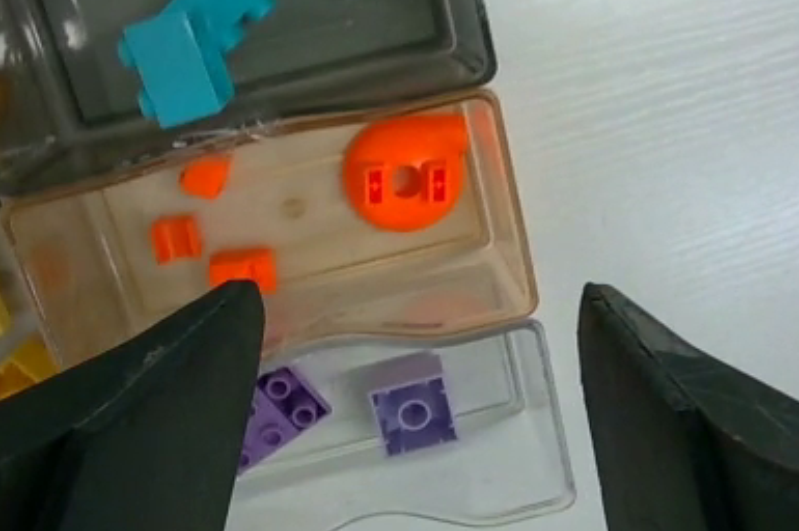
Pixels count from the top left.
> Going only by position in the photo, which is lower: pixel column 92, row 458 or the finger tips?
Pixel column 92, row 458.
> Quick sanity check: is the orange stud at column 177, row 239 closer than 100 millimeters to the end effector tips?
No.
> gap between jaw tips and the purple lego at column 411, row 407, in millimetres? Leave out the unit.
194
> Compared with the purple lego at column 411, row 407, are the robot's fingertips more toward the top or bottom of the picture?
Top.
